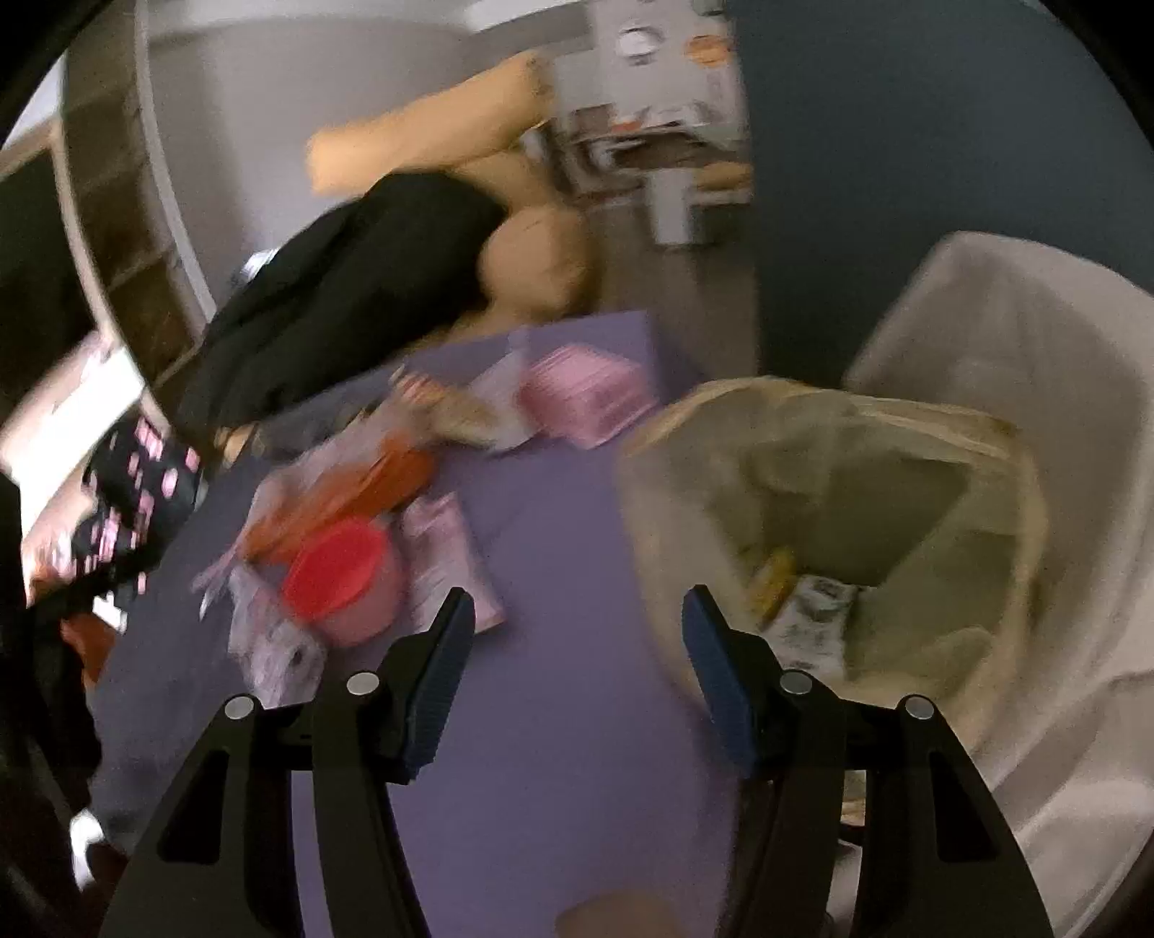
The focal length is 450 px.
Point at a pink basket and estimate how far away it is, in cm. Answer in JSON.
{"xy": [583, 395], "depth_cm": 26.5}
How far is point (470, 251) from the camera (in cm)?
63.6
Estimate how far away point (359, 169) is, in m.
0.794
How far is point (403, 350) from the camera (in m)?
0.599
